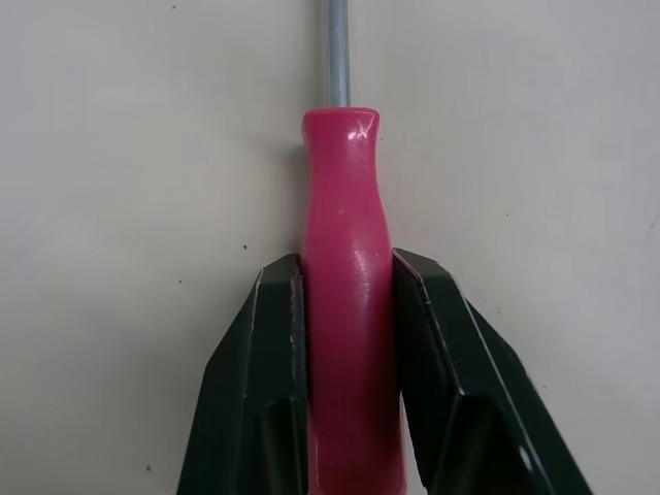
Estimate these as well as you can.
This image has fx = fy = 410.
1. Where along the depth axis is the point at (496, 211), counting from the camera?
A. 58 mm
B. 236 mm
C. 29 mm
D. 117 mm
D
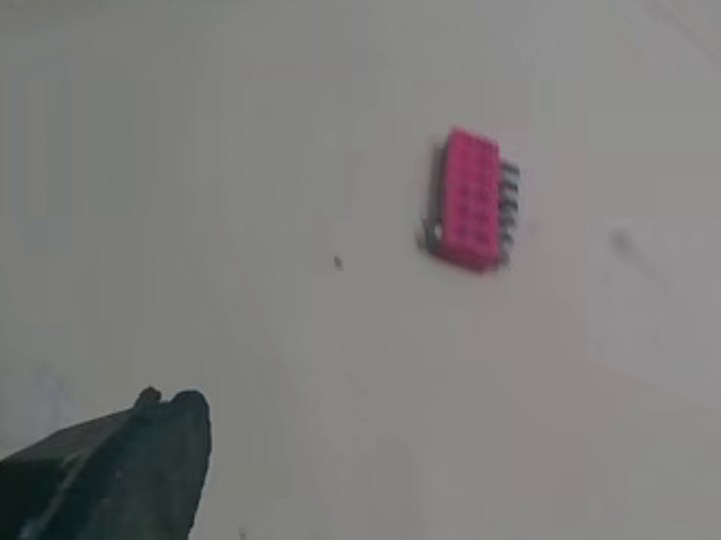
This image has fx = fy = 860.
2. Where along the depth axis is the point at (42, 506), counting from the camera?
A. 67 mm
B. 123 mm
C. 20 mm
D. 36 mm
A
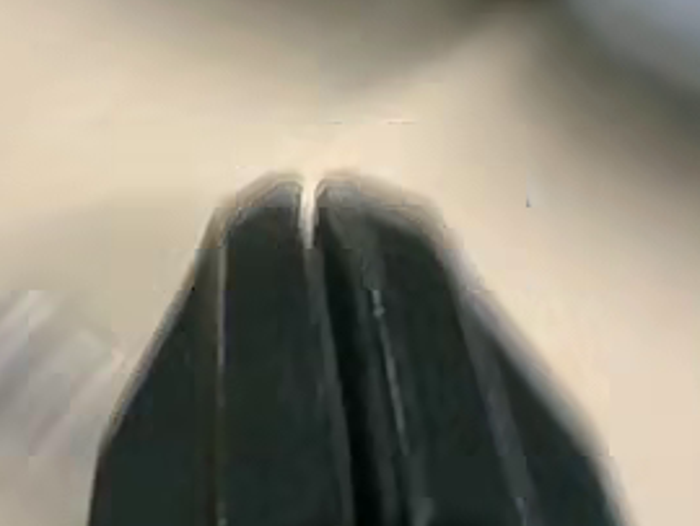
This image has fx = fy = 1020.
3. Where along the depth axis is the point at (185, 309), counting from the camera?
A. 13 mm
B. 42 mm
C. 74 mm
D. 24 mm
C
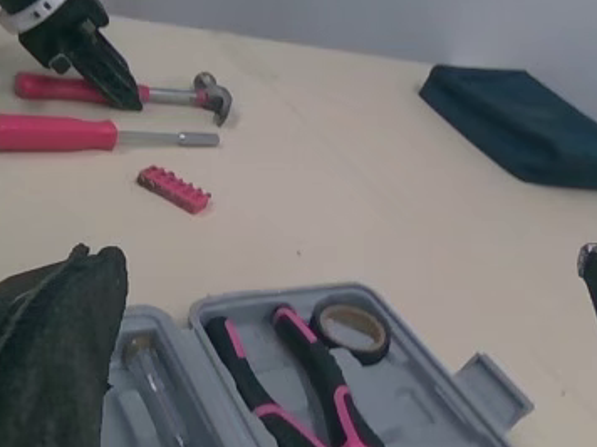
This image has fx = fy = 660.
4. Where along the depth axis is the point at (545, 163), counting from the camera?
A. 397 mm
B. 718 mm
B
